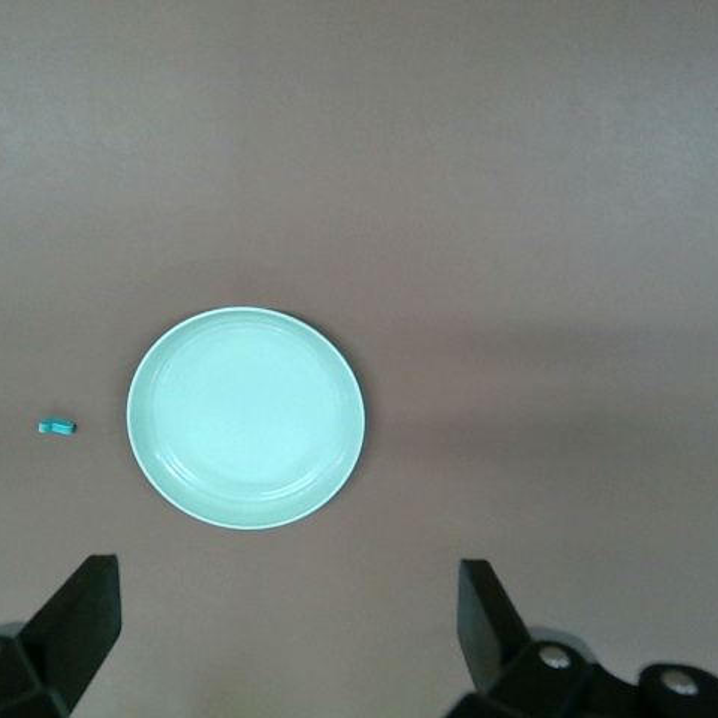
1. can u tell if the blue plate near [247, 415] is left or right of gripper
left
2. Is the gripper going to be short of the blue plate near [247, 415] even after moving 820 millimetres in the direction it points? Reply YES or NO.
NO
